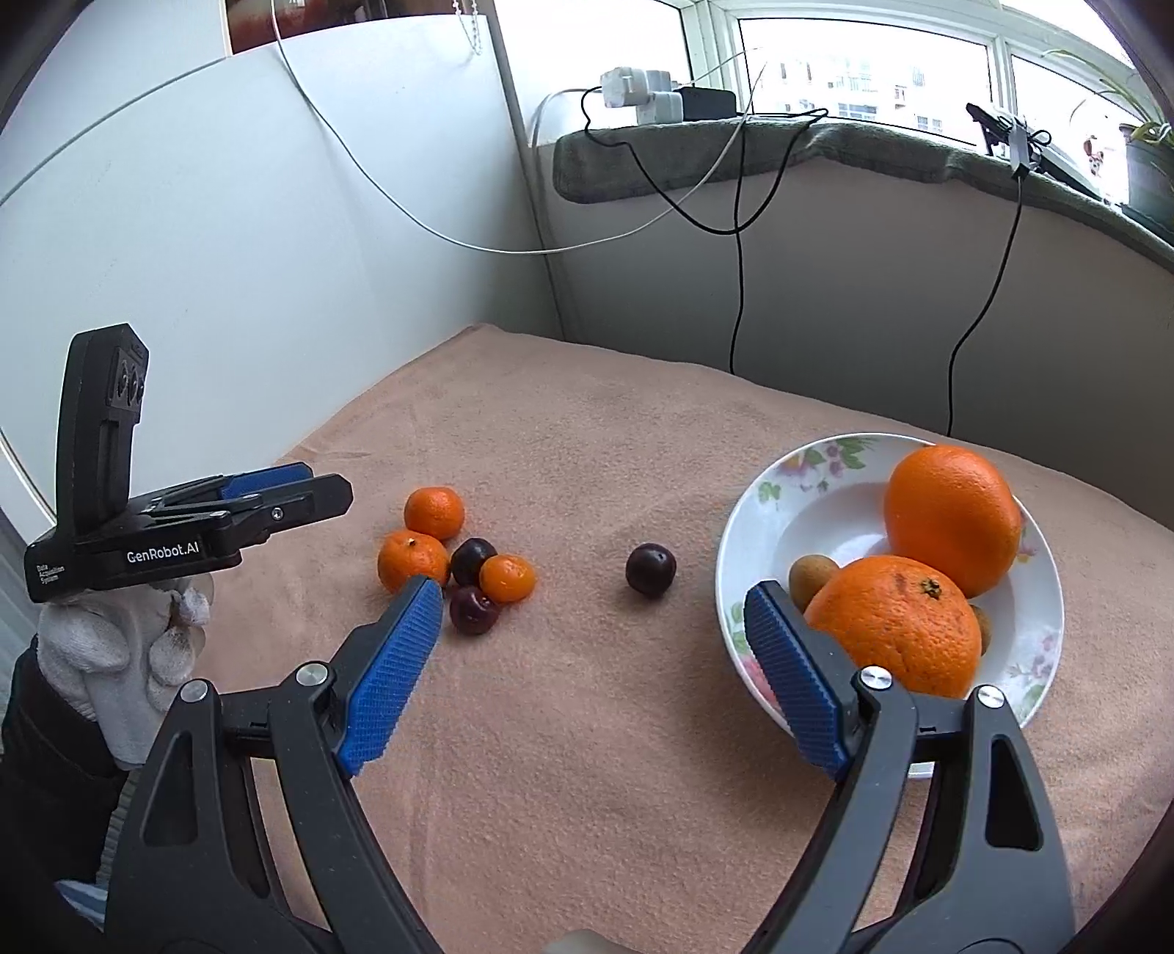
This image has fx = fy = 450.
- grip width for the lone dark plum: 2.3 centimeters.
- more distant: the floral plate or the peach towel: The floral plate.
- distance camera to the small brownish fruit: 17.2 centimeters.
